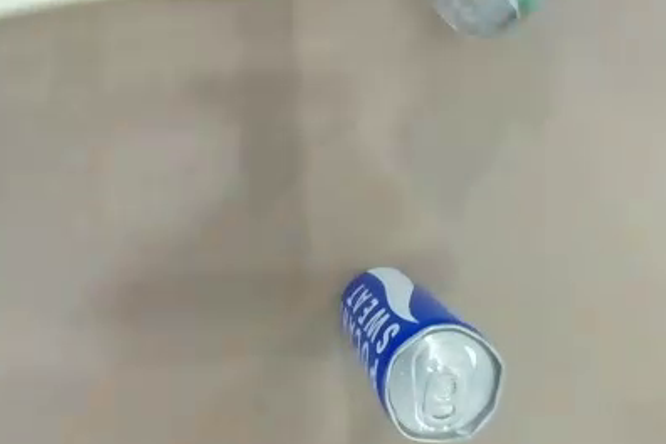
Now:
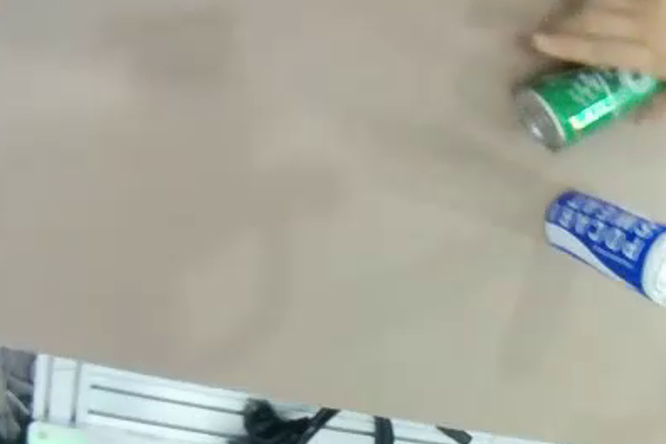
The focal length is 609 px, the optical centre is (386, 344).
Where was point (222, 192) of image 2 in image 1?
out of view
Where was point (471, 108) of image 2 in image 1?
[170, 232]
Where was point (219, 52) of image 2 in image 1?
out of view
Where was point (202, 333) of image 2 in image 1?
out of view
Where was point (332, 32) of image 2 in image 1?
out of view
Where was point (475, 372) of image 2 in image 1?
out of view
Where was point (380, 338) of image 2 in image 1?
out of view
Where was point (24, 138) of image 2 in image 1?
out of view
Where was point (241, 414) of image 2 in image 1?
out of view
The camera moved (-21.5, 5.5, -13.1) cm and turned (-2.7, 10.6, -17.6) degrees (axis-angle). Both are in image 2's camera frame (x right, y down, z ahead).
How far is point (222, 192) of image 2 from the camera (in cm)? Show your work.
Match in image 1: out of view, so can't triangulate
Depth by eye ≈ 40.4 cm
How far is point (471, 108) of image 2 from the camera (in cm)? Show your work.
Match in image 1: (170, 232)
Lens distortion: too large to triangulate
Depth by eye ≈ 42.7 cm
